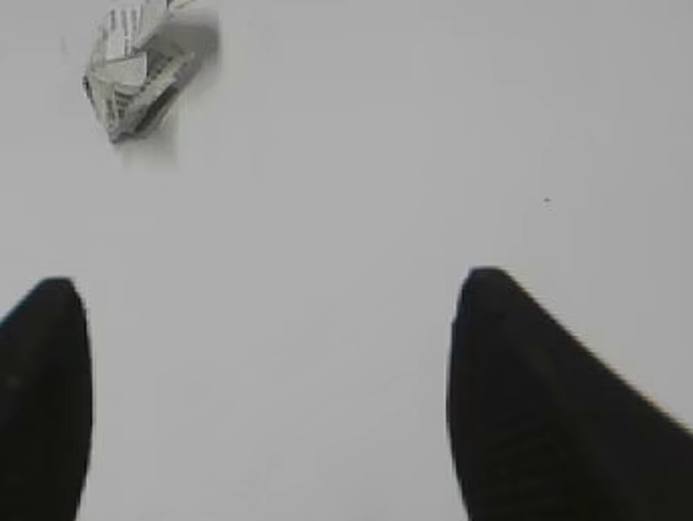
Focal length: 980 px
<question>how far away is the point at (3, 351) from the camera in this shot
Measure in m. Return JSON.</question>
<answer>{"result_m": 0.096}</answer>
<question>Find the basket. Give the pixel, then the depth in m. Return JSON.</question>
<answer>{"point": null, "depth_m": null}</answer>
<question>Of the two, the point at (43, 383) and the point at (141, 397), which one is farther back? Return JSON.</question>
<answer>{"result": "point at (141, 397)"}</answer>
